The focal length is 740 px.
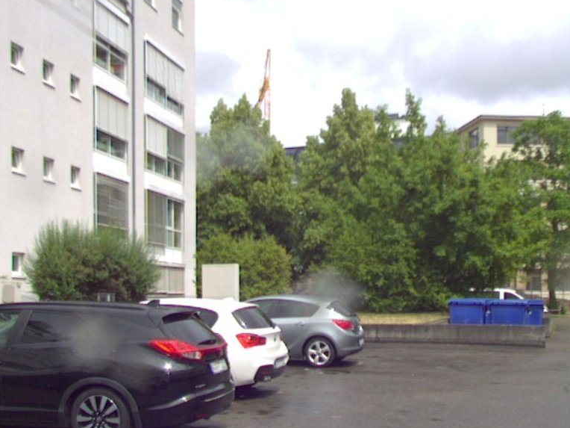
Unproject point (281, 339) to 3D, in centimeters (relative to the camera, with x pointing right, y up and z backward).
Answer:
(-6, -189, -1136)

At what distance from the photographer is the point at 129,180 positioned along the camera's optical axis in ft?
97.0

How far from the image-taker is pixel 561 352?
18432 mm

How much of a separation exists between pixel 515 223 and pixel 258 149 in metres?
19.1

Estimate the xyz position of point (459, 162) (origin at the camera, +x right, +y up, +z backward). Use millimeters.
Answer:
(6821, 1910, -29515)

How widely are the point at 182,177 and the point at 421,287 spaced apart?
42.7 ft

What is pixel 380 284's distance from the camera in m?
28.0

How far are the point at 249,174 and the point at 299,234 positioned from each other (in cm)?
504

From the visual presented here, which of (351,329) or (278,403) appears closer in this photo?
(278,403)

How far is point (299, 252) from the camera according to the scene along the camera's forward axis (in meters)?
46.7

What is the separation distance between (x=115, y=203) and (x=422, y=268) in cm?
1248

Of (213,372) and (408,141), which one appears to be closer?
(213,372)

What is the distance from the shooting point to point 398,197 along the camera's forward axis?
28.8 meters

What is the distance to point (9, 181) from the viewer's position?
21959 millimetres

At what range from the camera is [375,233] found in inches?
1162

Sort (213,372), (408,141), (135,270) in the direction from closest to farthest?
(213,372)
(135,270)
(408,141)

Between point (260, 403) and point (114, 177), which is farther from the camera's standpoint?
point (114, 177)

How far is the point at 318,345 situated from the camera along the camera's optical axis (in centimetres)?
1520

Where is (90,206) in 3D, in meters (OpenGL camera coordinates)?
(-6.95, 0.23, -26.67)

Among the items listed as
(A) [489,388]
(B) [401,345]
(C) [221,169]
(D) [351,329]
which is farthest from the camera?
(C) [221,169]

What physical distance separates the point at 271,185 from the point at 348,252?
1530 centimetres

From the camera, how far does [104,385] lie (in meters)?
7.19

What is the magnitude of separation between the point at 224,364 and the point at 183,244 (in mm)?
27785
